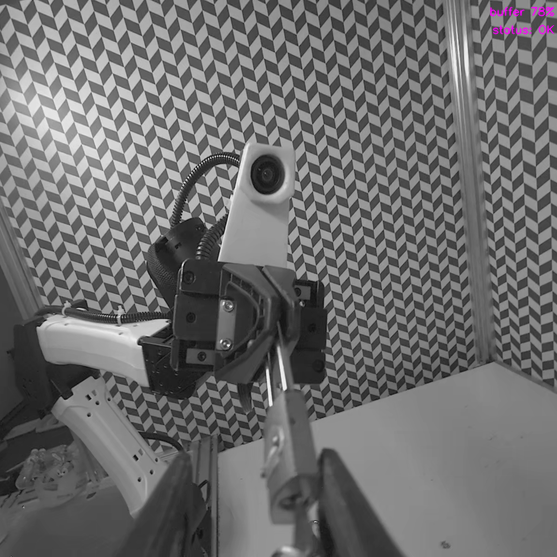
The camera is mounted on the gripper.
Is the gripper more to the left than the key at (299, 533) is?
Yes
